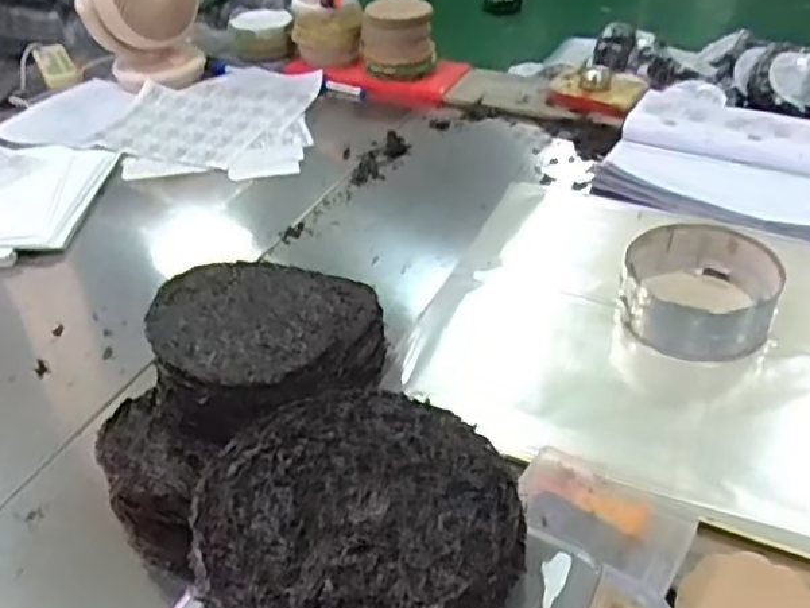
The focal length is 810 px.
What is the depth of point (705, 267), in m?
1.069
